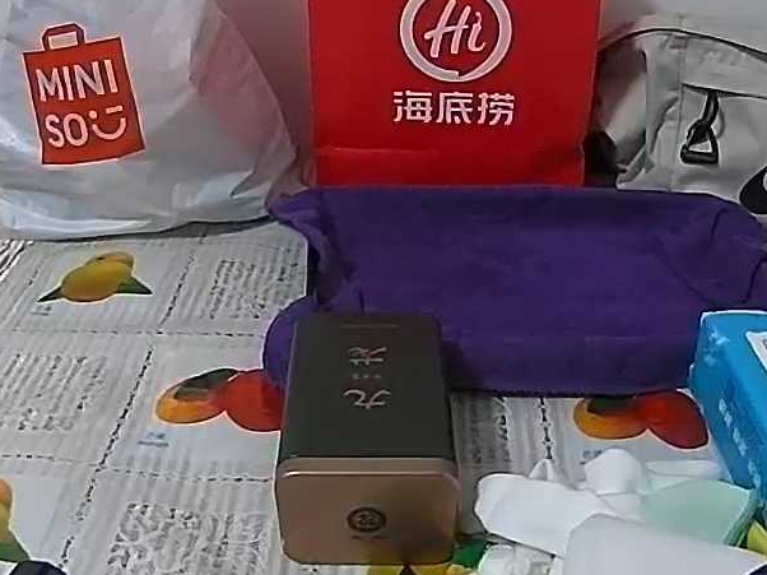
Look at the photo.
I want a half-size crop that includes the part of the purple towel at pixel 559,291. Which half do I discard, left or right? Return JSON.
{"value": "left"}

If the image were mistakenly rotated a full 360 degrees, which side of centre would the purple towel at pixel 559,291 land on, left or right? Return JSON.
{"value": "right"}

